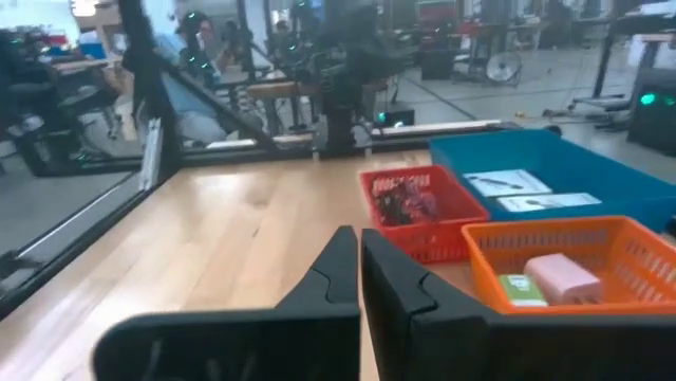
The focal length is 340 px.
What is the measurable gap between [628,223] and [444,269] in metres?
0.168

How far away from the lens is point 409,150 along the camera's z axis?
28.21 inches

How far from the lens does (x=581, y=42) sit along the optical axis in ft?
12.603

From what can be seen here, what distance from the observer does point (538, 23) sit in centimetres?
398.7

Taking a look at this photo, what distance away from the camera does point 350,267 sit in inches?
2.92

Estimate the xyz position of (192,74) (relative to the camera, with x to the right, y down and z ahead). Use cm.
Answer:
(-29.1, -23.4, 68.3)

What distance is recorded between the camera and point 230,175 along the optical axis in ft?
2.241

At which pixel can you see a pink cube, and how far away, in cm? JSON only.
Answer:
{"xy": [562, 277], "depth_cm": 28.7}

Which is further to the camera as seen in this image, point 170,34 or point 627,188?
point 170,34

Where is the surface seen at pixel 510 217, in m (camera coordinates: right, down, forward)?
(0.168, 0.025, 0.330)

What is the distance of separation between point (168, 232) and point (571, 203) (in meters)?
0.534

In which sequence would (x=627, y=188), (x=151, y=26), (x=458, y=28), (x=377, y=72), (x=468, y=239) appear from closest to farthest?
(x=468, y=239), (x=627, y=188), (x=377, y=72), (x=151, y=26), (x=458, y=28)

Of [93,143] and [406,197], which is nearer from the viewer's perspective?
[406,197]

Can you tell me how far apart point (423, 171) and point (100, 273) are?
42.1 cm

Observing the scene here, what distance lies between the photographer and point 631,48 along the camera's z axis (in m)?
3.478

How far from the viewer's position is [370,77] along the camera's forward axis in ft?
1.806

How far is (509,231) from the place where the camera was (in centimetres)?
32.2
